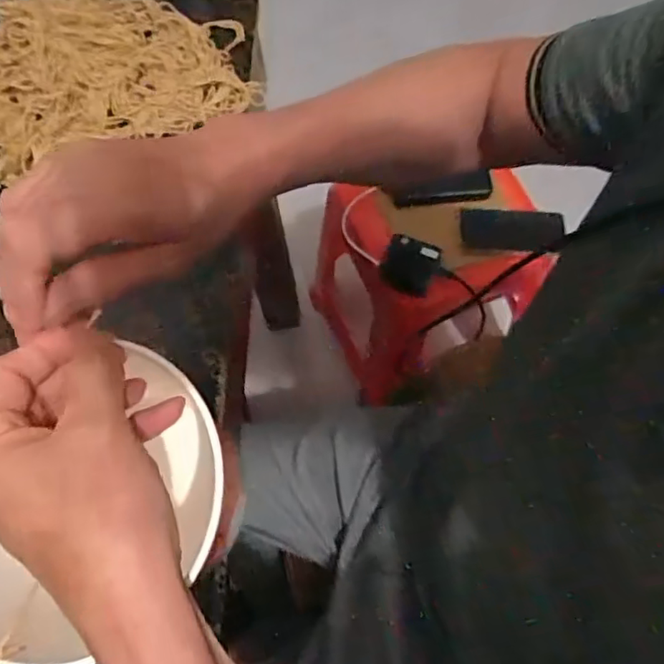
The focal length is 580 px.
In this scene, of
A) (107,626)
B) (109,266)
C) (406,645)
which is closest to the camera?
(107,626)

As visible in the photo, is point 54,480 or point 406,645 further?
point 406,645

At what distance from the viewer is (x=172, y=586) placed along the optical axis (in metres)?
0.234

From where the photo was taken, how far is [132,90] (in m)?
0.567

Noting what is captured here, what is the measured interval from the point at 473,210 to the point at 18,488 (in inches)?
31.19

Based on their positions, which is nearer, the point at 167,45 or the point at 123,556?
the point at 123,556

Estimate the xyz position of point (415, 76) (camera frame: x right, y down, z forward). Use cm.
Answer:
(6.3, -19.3, 43.4)

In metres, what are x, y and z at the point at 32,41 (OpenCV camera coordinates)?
(-0.289, -0.281, 0.557)

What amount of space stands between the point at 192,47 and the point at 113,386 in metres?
0.451

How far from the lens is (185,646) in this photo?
226mm

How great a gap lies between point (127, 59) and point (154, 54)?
0.027m

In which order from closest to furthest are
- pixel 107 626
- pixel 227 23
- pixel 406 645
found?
pixel 107 626, pixel 406 645, pixel 227 23

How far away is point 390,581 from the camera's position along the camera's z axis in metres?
0.583

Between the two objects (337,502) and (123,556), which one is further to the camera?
(337,502)

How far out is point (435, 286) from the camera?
86.9 centimetres

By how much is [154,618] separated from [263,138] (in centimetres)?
26.3

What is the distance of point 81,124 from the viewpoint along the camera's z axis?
54.6cm

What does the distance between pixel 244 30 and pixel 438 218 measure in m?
0.407

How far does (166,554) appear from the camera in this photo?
0.779ft

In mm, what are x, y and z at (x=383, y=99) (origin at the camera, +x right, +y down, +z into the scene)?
(37, -164, 407)

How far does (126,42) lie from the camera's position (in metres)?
0.580

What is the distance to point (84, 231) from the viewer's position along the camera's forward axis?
26.9cm

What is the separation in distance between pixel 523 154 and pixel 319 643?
523 mm
